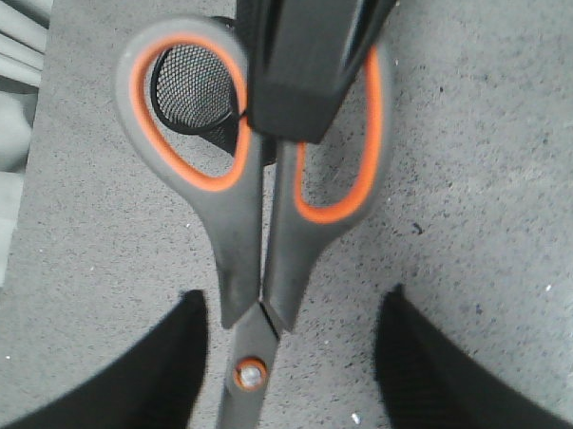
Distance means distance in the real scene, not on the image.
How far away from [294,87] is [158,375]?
0.072 metres

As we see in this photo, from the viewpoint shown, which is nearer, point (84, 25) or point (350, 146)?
point (350, 146)

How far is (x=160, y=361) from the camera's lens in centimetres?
8.1

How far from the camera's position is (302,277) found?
0.138 m

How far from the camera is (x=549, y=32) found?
0.322m

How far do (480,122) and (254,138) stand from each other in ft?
0.840

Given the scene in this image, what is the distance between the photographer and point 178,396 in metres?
0.090

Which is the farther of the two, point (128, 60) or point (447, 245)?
point (447, 245)

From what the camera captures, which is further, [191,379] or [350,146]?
[350,146]

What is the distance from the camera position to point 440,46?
0.354m

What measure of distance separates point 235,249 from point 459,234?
0.229m

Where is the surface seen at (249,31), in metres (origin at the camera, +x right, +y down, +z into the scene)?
(-0.009, -0.045, 0.113)

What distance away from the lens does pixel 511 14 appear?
0.335 m

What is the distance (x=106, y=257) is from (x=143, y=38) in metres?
0.365

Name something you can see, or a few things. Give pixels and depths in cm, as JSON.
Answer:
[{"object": "scissors", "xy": [238, 258], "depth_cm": 13.5}, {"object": "black block", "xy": [309, 59], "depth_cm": 11.1}]

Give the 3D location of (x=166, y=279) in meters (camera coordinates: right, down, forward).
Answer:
(-0.104, 0.056, 0.413)

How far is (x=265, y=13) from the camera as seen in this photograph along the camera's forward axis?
10.7cm

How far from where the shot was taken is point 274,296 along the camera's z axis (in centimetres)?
13.9
